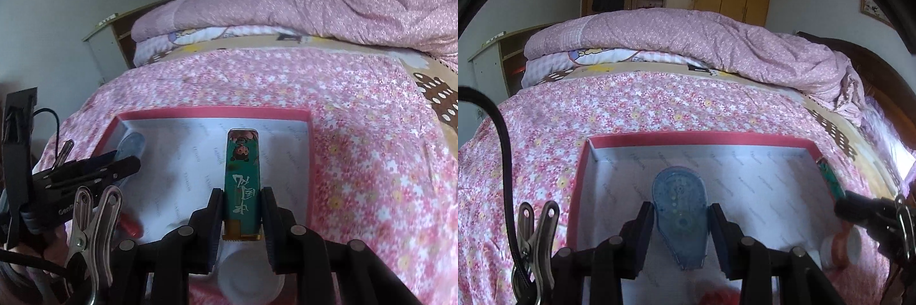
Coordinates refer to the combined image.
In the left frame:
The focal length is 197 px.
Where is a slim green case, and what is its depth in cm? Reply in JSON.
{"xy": [242, 174], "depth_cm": 12.1}
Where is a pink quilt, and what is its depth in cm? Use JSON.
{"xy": [307, 2], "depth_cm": 47.0}
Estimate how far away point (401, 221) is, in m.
0.117
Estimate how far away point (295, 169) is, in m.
0.186
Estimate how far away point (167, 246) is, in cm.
6.6
